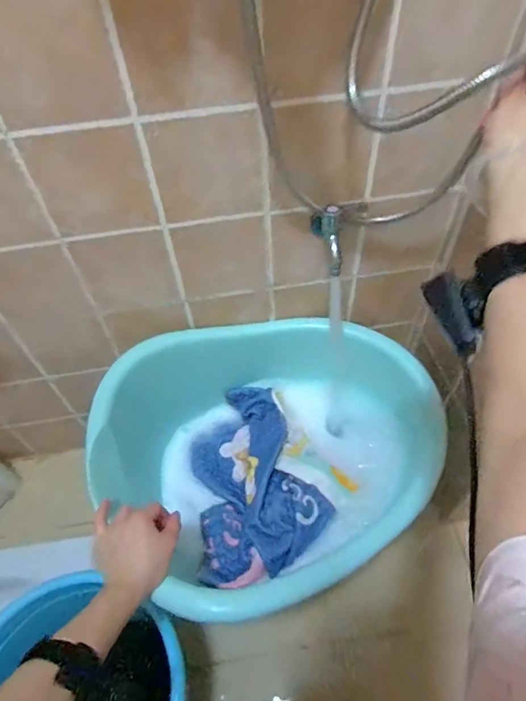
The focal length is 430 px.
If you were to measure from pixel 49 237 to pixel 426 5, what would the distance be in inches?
22.35

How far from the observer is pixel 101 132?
515mm

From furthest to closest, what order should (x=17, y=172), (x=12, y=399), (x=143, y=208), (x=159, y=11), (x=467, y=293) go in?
(x=12, y=399) > (x=143, y=208) > (x=17, y=172) > (x=159, y=11) > (x=467, y=293)

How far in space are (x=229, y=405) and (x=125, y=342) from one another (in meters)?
0.256

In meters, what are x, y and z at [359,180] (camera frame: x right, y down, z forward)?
(0.138, -0.244, 0.613)

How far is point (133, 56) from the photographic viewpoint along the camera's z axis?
0.452 metres

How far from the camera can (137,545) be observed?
0.502 metres

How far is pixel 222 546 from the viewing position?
2.476 ft

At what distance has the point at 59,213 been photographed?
598mm

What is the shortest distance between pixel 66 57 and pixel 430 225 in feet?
1.916

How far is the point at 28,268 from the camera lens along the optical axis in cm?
66.2

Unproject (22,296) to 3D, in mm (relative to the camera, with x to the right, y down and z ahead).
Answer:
(-397, -89, 706)

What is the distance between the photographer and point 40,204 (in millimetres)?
580

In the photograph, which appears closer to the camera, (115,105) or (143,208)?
(115,105)

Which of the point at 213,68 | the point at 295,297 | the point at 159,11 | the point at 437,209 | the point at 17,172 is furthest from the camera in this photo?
the point at 295,297

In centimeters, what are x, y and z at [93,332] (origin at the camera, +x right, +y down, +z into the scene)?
(-31.0, -3.4, 78.1)

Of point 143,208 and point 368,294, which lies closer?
point 143,208

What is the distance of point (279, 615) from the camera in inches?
33.70

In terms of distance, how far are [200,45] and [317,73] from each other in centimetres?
13.2

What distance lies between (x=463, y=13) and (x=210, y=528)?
2.743 feet

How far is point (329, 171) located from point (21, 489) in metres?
1.006

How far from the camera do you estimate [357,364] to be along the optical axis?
831 millimetres

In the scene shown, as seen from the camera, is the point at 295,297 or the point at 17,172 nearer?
the point at 17,172
